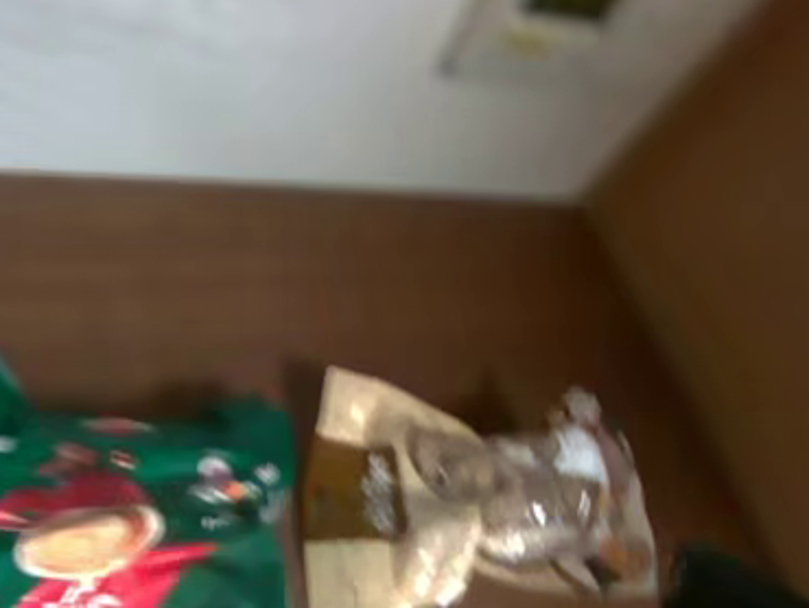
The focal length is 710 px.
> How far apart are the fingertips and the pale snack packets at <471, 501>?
About 36.7 cm
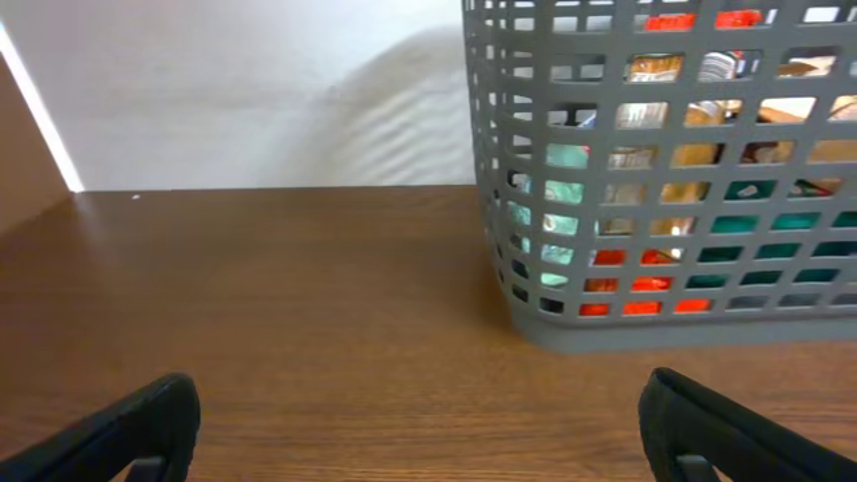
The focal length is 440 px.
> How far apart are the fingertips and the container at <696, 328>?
About 30.9 cm
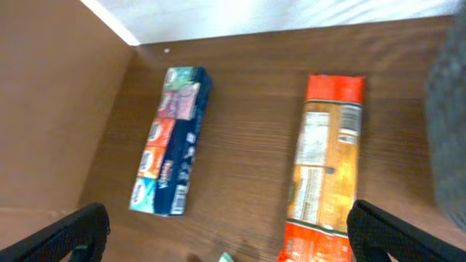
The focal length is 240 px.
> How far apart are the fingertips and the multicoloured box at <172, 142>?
About 31.2 cm
